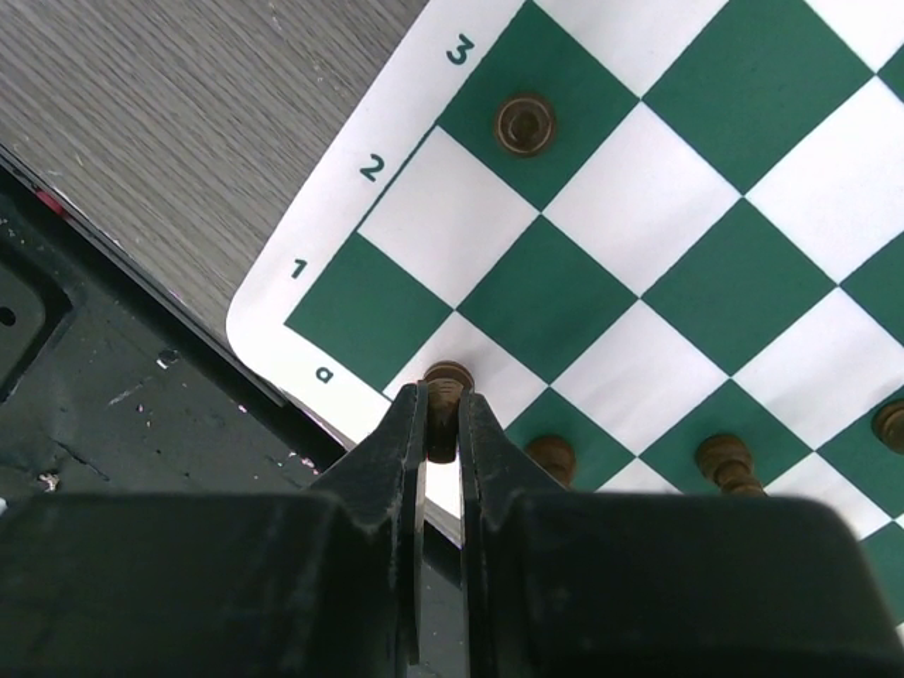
Looking down the gripper's axis, the fingertips are behind the board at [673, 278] by 0.028 m.
Relative to the jaws, the side-to-side position of the dark brown pawn at [723, 458] is 0.082 m to the right.
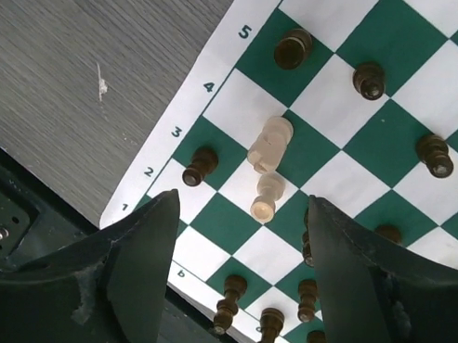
Looking down the gripper's axis, the fingertips are behind the board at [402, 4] by 0.080 m.
Relative to the jaws, the side-to-side position of the board is 0.073 m to the right.
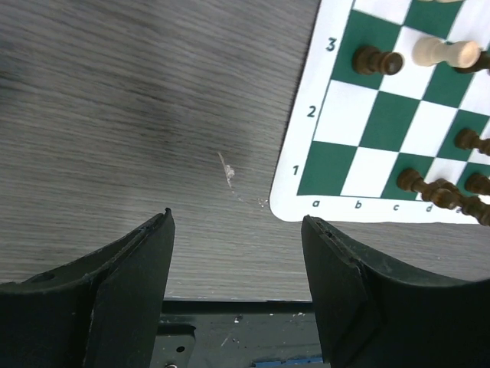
Looking down the gripper's axis, the fingertips are behind the board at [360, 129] by 0.071 m.
Relative to the jaws, the side-to-side position of the board is 0.079 m to the right.
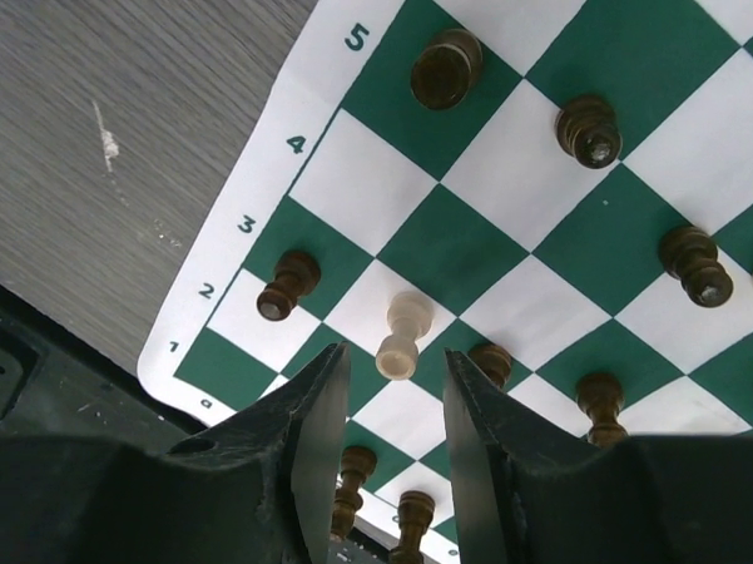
Looking down the gripper's axis, the fingertips are behind the board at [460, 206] by 0.040 m.
Relative to the jaws, the side-to-side position of the board is 0.021 m to the right.
